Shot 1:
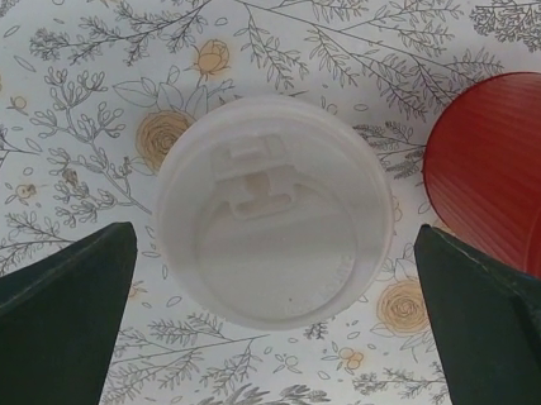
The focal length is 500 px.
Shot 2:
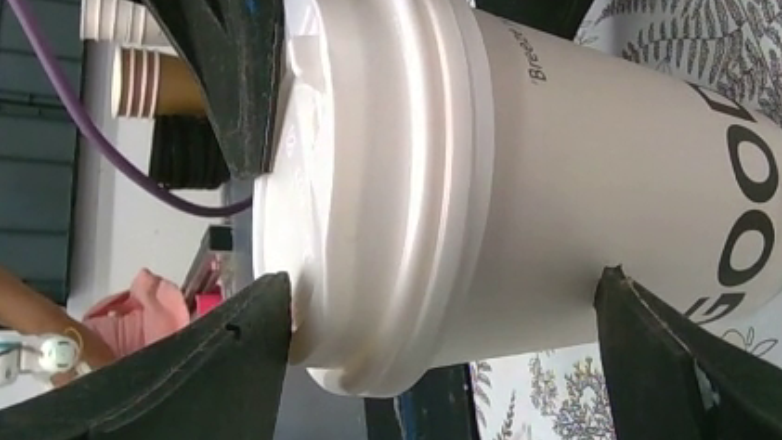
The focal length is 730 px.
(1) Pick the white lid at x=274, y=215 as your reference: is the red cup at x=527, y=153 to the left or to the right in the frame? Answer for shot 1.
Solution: right
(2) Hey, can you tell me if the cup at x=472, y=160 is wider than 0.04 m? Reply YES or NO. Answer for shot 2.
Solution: YES
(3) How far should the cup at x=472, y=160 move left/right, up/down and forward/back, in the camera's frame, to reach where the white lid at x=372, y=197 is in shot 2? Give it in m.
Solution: 0.017 m left, 0.006 m down and 0.000 m back
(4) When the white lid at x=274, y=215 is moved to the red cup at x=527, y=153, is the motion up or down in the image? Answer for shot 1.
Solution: up
